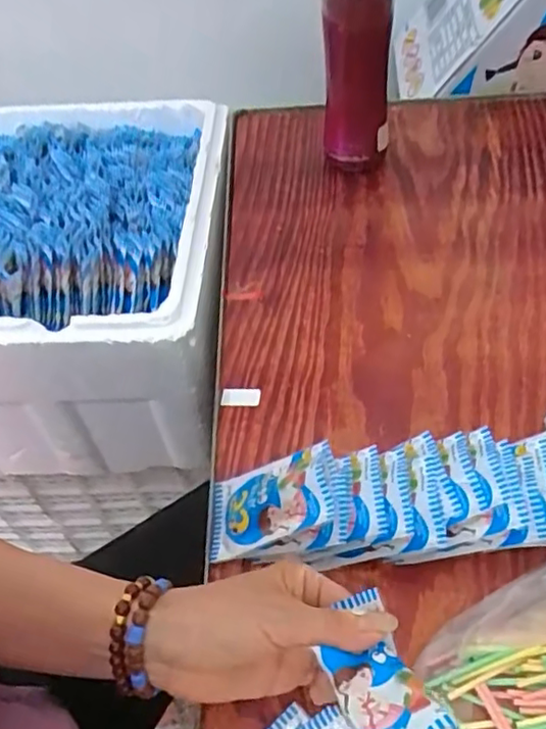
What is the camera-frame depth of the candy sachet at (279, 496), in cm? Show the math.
Opposite edges: (327, 443), (211, 563)
Real size parallel to the image plane ≈ 11.9 cm
Size in the image = √((327 − 211)² + (563 − 443)²) = 167 px
Focal length ≈ 620 px
Distance from the camera = focal length × real size ÷ size in the image = 620 × 11.9 ÷ 167 = 44.2 cm
